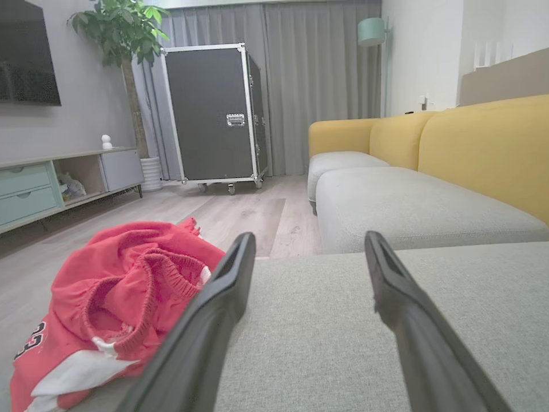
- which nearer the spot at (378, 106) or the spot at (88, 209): The spot at (88, 209).
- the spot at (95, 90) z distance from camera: 2.9 m.
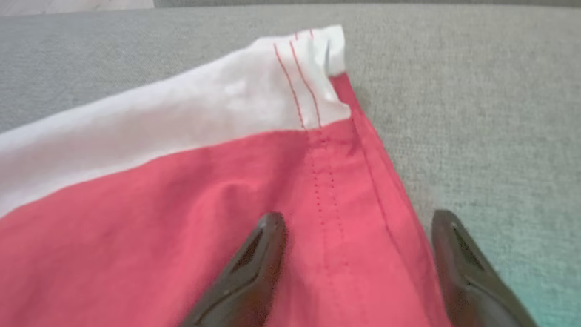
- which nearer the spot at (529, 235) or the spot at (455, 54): The spot at (529, 235).
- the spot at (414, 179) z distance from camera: 0.1 m.
